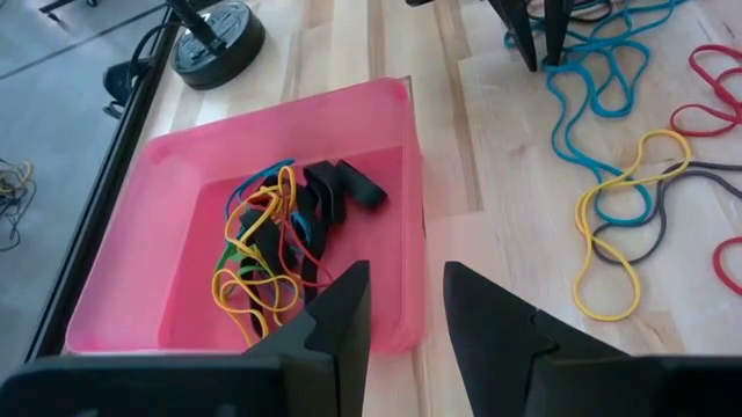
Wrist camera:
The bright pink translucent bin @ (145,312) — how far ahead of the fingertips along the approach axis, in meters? 0.167m.
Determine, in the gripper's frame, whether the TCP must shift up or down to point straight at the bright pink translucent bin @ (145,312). Down.
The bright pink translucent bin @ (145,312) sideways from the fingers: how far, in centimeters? 20.2cm to the left.
